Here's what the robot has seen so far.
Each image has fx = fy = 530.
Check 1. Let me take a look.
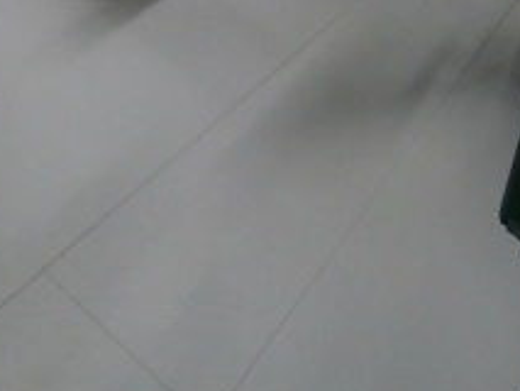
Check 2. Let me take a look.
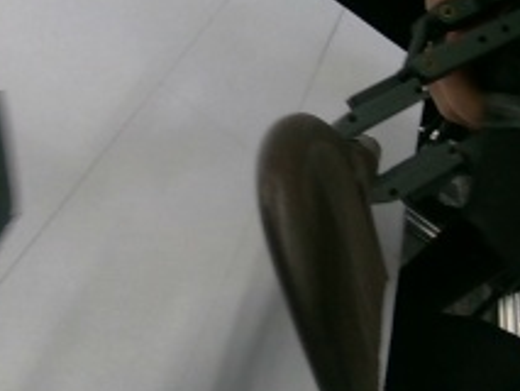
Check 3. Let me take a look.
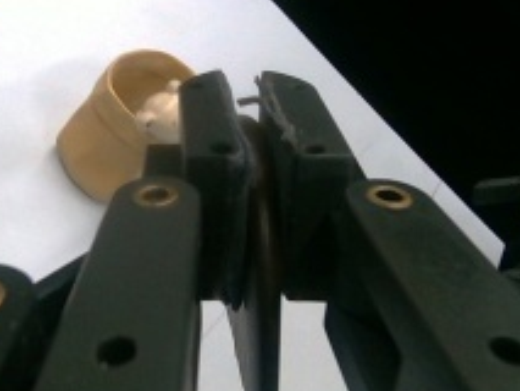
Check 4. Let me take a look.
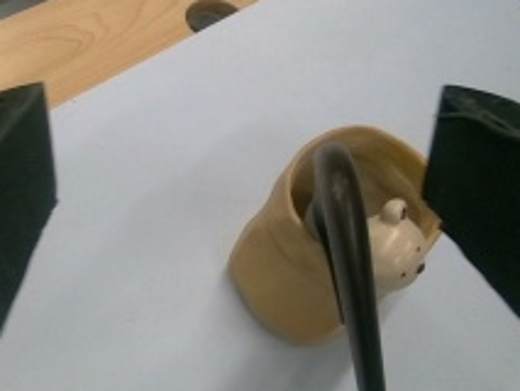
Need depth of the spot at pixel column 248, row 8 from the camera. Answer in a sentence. The distance between the lens and the spot at pixel column 248, row 8 is 38.8cm.
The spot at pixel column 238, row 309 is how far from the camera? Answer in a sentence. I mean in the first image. The camera depth at the spot at pixel column 238, row 309 is 23.9cm.
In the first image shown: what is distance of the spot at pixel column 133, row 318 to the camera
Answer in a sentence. The z-distance from the camera to the spot at pixel column 133, row 318 is 22.1cm.
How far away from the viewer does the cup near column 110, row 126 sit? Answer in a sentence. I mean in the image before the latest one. Seen from the camera, the cup near column 110, row 126 lies at a depth of 30.7cm.
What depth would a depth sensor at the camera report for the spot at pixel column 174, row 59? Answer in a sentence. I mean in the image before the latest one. The spot at pixel column 174, row 59 appears at a camera distance of 35.0cm.
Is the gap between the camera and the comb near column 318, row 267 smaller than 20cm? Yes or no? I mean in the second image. yes
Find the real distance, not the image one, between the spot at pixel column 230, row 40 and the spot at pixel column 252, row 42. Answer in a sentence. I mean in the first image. A straight line from the spot at pixel column 230, row 40 to the spot at pixel column 252, row 42 would be 1.4cm long.
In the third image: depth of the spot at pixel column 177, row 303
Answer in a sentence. The camera sees the spot at pixel column 177, row 303 at a depth of 6.1cm.
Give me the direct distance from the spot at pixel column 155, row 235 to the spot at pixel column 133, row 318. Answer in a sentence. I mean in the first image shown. The vector from the spot at pixel column 155, row 235 to the spot at pixel column 133, row 318 has a length of 4.1cm.
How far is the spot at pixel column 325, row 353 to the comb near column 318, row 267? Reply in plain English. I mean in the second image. Straight-line distance, the spot at pixel column 325, row 353 to the comb near column 318, row 267: 1.3cm.
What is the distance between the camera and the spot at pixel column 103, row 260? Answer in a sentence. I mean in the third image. The range from the camera to the spot at pixel column 103, row 260 is 6.6cm.
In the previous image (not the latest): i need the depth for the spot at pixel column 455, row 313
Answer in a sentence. From the lens, the spot at pixel column 455, row 313 is about 6.1cm away.
